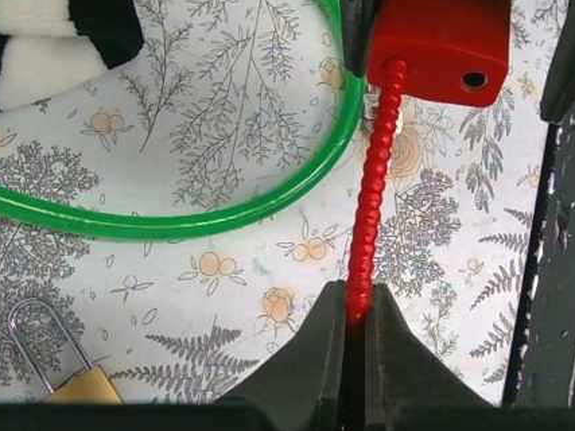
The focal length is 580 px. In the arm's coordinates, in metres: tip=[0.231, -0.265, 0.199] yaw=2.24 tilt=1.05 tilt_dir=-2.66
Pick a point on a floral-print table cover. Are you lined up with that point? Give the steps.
Floral-print table cover: pixel (175, 138)
Where the gripper would land if it went straight down: (257, 298)
Error right in the picture: about -0.048 m
Error up in the picture: about 0.086 m
Picture right, in the arm's axes = (cos(yaw), sin(yaw)) = (cos(2.24), sin(2.24)) = (-0.620, 0.784)
Picture up, in the arm's axes = (-sin(yaw), cos(yaw)) = (-0.784, -0.620)
Move = error right * picture right + error up * picture up = -0.048 * (-0.620, 0.784) + 0.086 * (-0.784, -0.620) = (-0.038, -0.091) m
Target = tip + move = (0.231, -0.265) + (-0.038, -0.091) = (0.193, -0.356) m
Length of the move = sqrt((-0.038)^2 + (-0.091)^2) = 0.099 m
Lined up (within 0.02 m)? 0.099 >= 0.02, so no
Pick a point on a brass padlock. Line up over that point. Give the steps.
Brass padlock: pixel (88, 389)
Where the gripper would land if it went straight down: (257, 298)
Error right in the picture: about -0.083 m
Error up in the picture: about -0.045 m
Picture right, in the arm's axes = (cos(yaw), sin(yaw)) = (cos(2.24), sin(2.24)) = (-0.620, 0.784)
Picture up, in the arm's axes = (-sin(yaw), cos(yaw)) = (-0.784, -0.620)
Move = error right * picture right + error up * picture up = -0.083 * (-0.620, 0.784) + (-0.045) * (-0.784, -0.620) = (0.087, -0.037) m
Target = tip + move = (0.231, -0.265) + (0.087, -0.037) = (0.318, -0.302) m
Length of the move = sqrt(0.087^2 + (-0.037)^2) = 0.095 m
Lined up before moving (within 0.02 m)? 0.095 >= 0.02, so no
